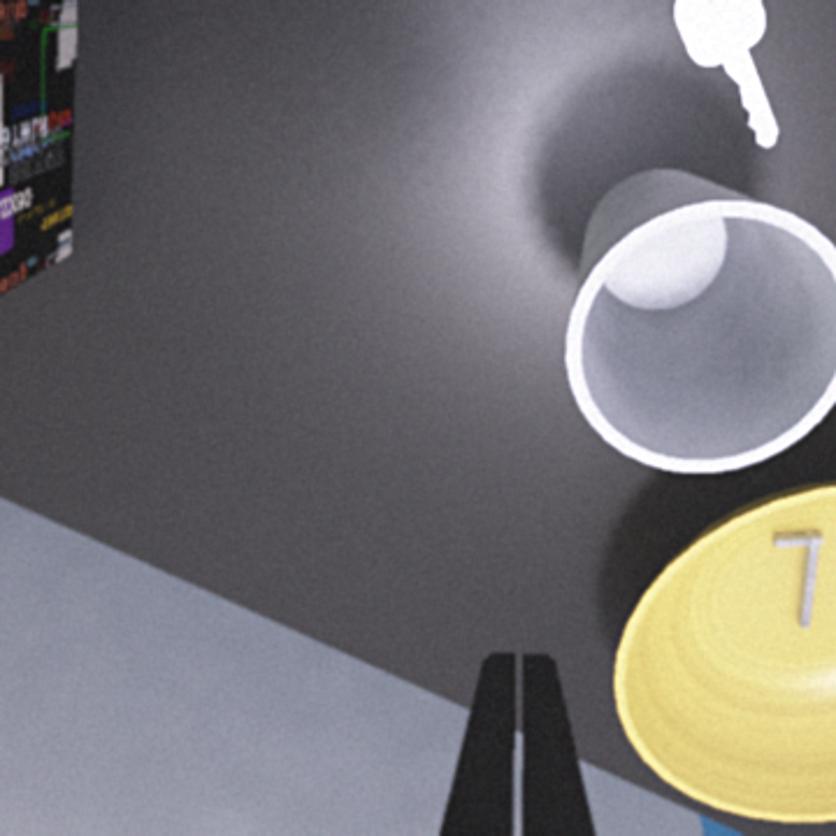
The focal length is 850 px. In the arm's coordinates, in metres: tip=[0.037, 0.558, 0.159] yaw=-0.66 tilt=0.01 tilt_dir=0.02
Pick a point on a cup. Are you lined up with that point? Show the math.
Cup: at (707, 323)
Spot straight below the gripper: (517, 264)
Gap right in the picture ≈ 0.058 m
Gap up in the picture ≈ -0.012 m
Picture right, in the arm's axes = (cos(yaw), sin(yaw)) = (cos(-0.66), sin(-0.66)) = (0.790, -0.613)
Picture up, in the arm's axes = (-sin(yaw), cos(yaw)) = (0.613, 0.790)
Move = gap right * picture right + gap up * picture up = 0.058 * (0.790, -0.613) + (-0.012) * (0.613, 0.790) = (0.038, -0.045) m
New position = tip + move = (0.037, 0.558) + (0.038, -0.045) = (0.075, 0.513) m
Distance to move = sqrt(0.038^2 + (-0.045)^2) = 0.059 m
Lined up (within 0.02 m)? 0.059 >= 0.02, so no
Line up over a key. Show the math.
Key: at (728, 45)
Spot straight below the gripper: (517, 264)
Gap right in the picture ≈ 0.059 m
Gap up in the picture ≈ 0.065 m
Picture right, in the arm's axes = (cos(yaw), sin(yaw)) = (cos(-0.66), sin(-0.66)) = (0.790, -0.613)
Picture up, in the arm's axes = (-sin(yaw), cos(yaw)) = (0.613, 0.790)
Move = gap right * picture right + gap up * picture up = 0.059 * (0.790, -0.613) + 0.065 * (0.613, 0.790) = (0.086, 0.015) m
New position = tip + move = (0.037, 0.558) + (0.086, 0.015) = (0.123, 0.573) m
Distance to move = sqrt(0.086^2 + 0.015^2) = 0.087 m
Lined up before the move (within 0.02 m)? 0.087 >= 0.02, so no
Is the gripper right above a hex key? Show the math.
Hex key: at (806, 570)
Spot straight below the gripper: (517, 264)
Gap right in the picture ≈ 0.109 m
Gap up in the picture ≈ -0.116 m
Picture right, in the arm's axes = (cos(yaw), sin(yaw)) = (cos(-0.66), sin(-0.66)) = (0.790, -0.613)
Picture up, in the arm's axes = (-sin(yaw), cos(yaw)) = (0.613, 0.790)
Move = gap right * picture right + gap up * picture up = 0.109 * (0.790, -0.613) + (-0.116) * (0.613, 0.790) = (0.015, -0.158) m
New position = tip + move = (0.037, 0.558) + (0.015, -0.158) = (0.052, 0.400) m
Distance to move = sqrt(0.015^2 + (-0.158)^2) = 0.159 m
Lined up (within 0.02 m)? 0.159 >= 0.02, so no
